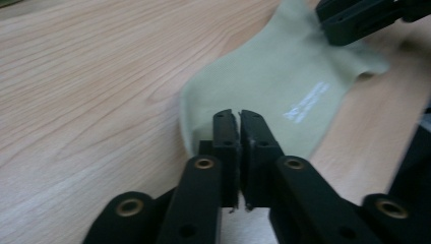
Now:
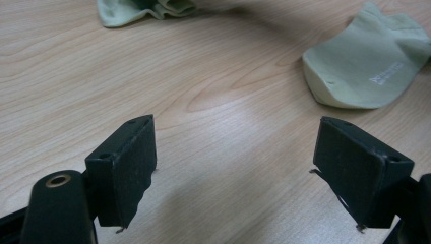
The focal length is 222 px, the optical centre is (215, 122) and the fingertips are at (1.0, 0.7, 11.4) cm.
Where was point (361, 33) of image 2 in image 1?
[279, 38]
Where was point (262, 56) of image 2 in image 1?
[130, 84]
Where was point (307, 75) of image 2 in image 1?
[183, 117]
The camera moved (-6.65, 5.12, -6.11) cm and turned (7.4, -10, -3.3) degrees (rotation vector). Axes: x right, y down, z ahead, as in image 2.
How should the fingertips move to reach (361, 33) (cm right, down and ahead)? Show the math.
In image 1: (279, 38)
Lens distortion: small
With the camera's turn undone = (279, 38) rotated by (-7.4, 10, 3.3) degrees = (324, 70)
Parallax in x = 324 - 361 = -37 px
Pixels from centre = 324 - 215 = 109 px
Depth = (focal length * move right - pixels from centre * move ahead) / parallax = (222 * (-6.65) - 109 * (-6.11)) / (-37) = (-1476.3 - (-665.99)) / (-37) = -810.31 / (-37) = 21.9 cm
Right of the camera ~ 14.6 cm
Down from the camera ~ -9.0 cm
Offset = (right, down, depth) - fingertips = (14.6, -9.0, 21.9) - (1.0, 0.7, 11.4) = (13.6, -9.7, 10.5) cm
Is that point where the fingertips would close? no
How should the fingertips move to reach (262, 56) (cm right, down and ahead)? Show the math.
In image 1: (130, 84)
Lens distortion: small
With the camera's turn undone = (130, 84) rotated by (-7.4, 10, 3.3) degrees = (174, 111)
Parallax in x = 174 - 262 = -88 px
Pixels from centre = 174 - 215 = -41 px
Depth = (focal length * move right - pixels from centre * move ahead) / parallax = (222 * (-6.65) - (-41) * (-6.11)) / (-88) = (-1476.3 - 250.51) / (-88) = -1726.81 / (-88) = 19.6 cm
Right of the camera = (x - centre x) * depth / focal length = (262 - 215) * 19.6 / 222 = 4.1 cm
Down from the camera = (y - centre y) * depth / focal length = (56 - 122) * 19.6 / 222 = -5.8 cm
Offset = (right, down, depth) - fingertips = (4.1, -5.8, 19.6) - (1.0, 0.7, 11.4) = (3.1, -6.5, 8.2) cm
Is that point where the fingertips would close? no
